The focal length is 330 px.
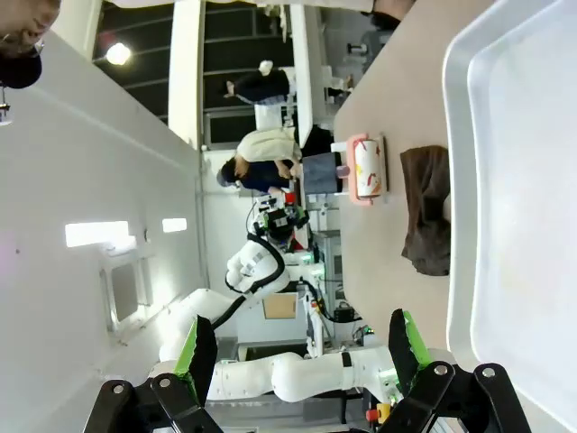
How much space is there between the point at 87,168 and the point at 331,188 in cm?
243.8

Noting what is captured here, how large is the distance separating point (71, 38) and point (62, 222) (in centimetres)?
383.3

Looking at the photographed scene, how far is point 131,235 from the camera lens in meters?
3.073

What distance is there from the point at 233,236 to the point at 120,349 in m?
3.455

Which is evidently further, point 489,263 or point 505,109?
point 489,263

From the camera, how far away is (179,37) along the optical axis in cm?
546.6

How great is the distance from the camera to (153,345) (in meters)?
3.199

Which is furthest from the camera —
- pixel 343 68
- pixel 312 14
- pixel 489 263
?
pixel 343 68

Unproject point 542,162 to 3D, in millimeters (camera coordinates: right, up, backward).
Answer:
(206, 48, -207)

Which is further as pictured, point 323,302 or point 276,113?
point 276,113

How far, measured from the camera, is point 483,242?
301 mm

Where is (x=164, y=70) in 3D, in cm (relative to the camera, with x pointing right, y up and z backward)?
(-229.4, 280.4, -537.3)

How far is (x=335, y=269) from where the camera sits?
2.332 metres

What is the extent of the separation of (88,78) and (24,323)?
6.554ft

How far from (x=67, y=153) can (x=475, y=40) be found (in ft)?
8.533

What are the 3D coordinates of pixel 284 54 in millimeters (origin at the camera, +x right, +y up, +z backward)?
(-78, 3287, -5903)

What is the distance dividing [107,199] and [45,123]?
102.5 cm

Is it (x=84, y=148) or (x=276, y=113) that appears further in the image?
(x=276, y=113)

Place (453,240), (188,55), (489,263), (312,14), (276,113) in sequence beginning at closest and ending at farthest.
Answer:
1. (489,263)
2. (453,240)
3. (312,14)
4. (276,113)
5. (188,55)

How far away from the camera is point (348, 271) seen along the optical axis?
3.290 ft

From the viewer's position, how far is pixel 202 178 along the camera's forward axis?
584.7cm

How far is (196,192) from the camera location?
5.668m

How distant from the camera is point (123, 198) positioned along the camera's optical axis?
2977mm
